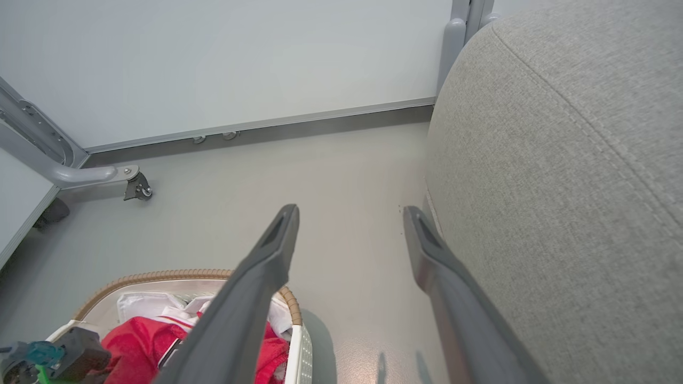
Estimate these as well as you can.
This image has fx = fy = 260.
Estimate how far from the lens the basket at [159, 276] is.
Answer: 0.320 metres
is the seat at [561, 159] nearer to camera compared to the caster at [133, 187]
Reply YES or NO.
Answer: YES
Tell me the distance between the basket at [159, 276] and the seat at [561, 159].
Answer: 0.413 metres
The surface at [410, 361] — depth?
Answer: 0.350 metres
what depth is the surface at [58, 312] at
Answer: 0.469 metres
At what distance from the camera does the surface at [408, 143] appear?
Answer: 0.610 metres
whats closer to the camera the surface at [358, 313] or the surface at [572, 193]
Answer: the surface at [572, 193]
